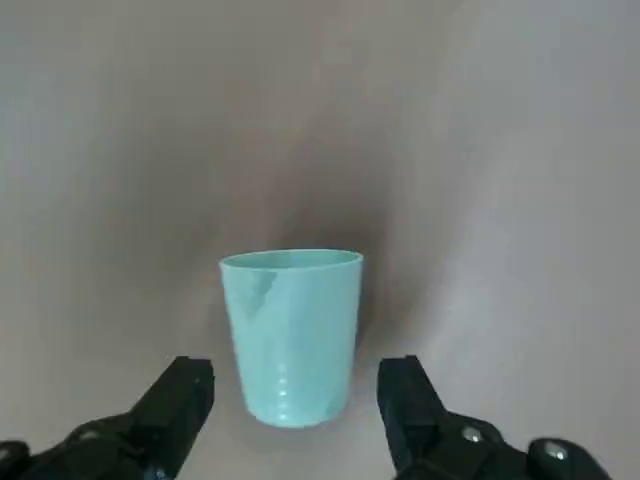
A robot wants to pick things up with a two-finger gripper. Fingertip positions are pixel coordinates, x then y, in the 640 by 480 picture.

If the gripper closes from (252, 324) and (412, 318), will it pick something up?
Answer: No

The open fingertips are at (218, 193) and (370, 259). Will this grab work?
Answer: No

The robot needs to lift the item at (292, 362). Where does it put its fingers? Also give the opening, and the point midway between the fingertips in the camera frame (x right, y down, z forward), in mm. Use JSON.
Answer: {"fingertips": [[216, 331], [375, 337]], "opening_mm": 86, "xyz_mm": [-16, 48, 205]}

